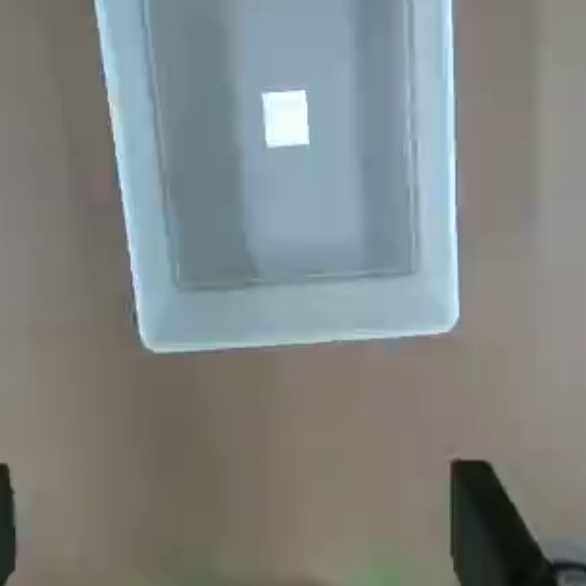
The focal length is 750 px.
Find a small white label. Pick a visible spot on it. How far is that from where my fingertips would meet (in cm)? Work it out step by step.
Where the fingertips would meet: at (238, 465), depth ≈ 15.6 cm
Small white label: at (287, 122), depth ≈ 61.2 cm
Forward = object depth − fingertip depth = 61.2 − 15.6 = 45.6 cm
Right of the fingertips ≈ 1.5 cm
Down from the fingertips ≈ -12.3 cm
Distance = √(forward² + right² + down²) = √(45.6² + 1.5² + (-12.3)²) = 47.3 cm
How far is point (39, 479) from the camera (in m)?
0.699
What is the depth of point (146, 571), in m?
0.723
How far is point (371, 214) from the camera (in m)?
0.631
